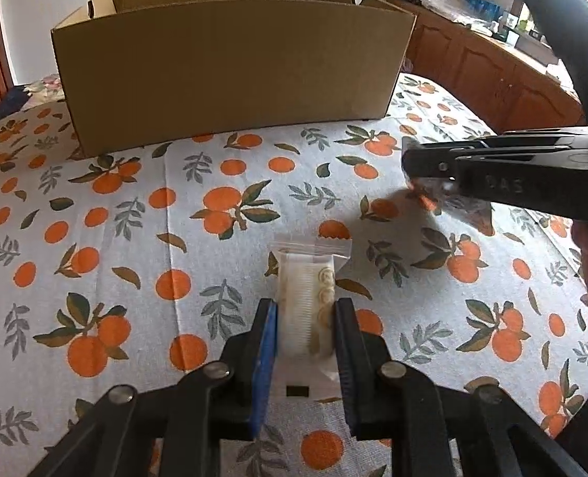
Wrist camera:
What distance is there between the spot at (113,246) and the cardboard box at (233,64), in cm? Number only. 16.0
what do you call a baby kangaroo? a baby kangaroo is called a joey.
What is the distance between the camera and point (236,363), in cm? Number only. 8.5
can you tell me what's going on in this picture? a black gripper is reaching for a small clear-and-white packet on a cloth printed with oranges and leaves, with a cardboard box behind it and another black tool holding something clear on the right.
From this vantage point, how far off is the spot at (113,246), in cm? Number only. 18.4
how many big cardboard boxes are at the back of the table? there's just one.
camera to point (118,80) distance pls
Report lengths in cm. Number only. 19.3
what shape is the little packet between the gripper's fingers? it's a narrow rectangle.
